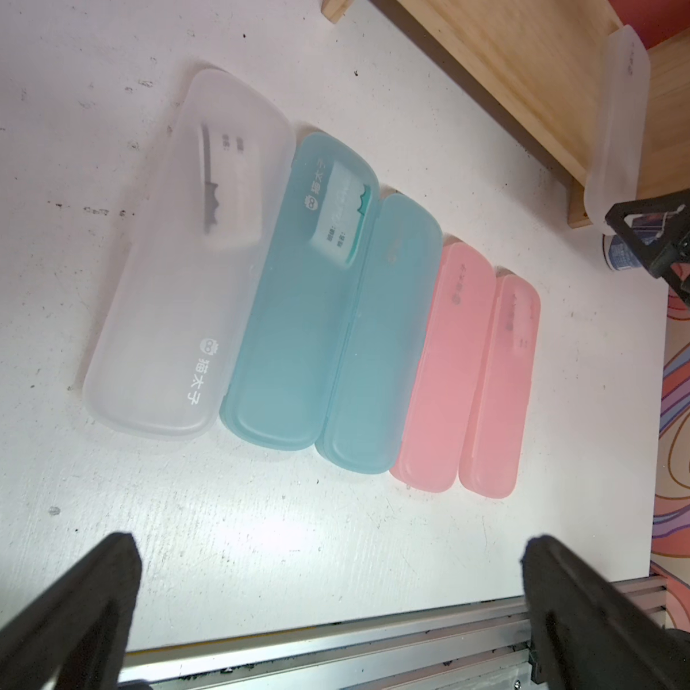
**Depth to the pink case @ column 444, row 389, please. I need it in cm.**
About 36.4 centimeters from the camera.

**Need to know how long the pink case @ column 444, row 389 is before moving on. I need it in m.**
Best guess, 0.223 meters.

